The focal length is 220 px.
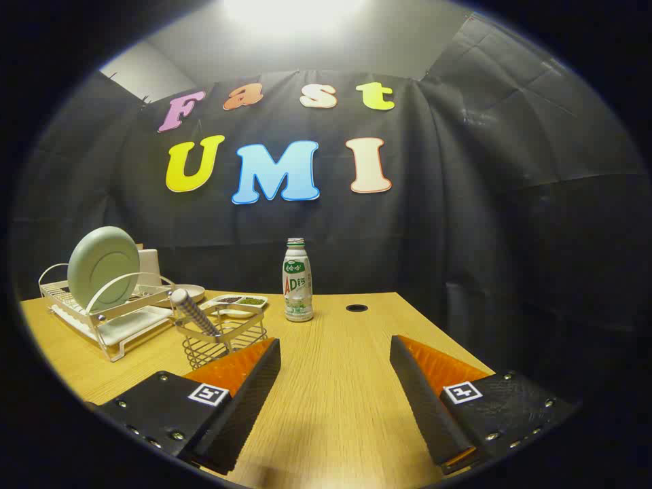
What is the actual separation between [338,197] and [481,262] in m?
0.59

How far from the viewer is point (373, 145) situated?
0.87 meters

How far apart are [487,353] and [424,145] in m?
1.00

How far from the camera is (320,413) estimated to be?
0.13 meters

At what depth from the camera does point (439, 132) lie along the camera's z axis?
814mm

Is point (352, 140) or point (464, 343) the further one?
point (352, 140)

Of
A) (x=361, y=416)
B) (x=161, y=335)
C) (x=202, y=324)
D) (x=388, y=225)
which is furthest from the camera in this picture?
(x=388, y=225)

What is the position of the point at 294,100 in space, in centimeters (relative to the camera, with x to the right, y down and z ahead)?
(-17.2, -83.1, 89.0)

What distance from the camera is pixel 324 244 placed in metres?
0.83

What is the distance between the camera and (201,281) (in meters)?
0.80

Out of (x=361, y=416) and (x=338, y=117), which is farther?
(x=338, y=117)

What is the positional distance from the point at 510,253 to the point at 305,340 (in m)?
0.61

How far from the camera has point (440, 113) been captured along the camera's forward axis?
0.79 m

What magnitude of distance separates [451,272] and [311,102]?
3.574ft

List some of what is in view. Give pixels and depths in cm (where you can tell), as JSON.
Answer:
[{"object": "white drink bottle", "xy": [297, 280], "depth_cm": 43.5}, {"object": "small wire basket", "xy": [223, 339]}, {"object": "white wire dish rack", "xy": [102, 318]}, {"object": "pale green plate", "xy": [102, 267]}, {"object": "shallow divided dish", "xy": [240, 300]}, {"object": "small white plate", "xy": [191, 291], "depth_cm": 57.6}]

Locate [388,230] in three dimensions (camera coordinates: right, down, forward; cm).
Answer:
(24.1, -6.3, 83.2)

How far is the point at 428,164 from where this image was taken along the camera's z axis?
839 millimetres

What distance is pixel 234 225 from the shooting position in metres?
0.83
